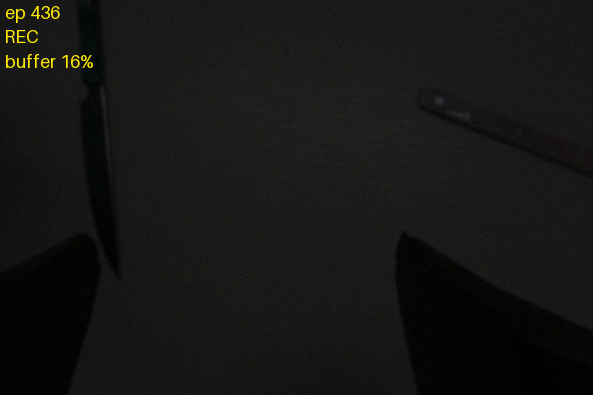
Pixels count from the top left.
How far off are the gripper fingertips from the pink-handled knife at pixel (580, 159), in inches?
My estimate: 8.9 in.
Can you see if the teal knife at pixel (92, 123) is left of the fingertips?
Yes
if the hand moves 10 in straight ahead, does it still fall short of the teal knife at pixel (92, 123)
No
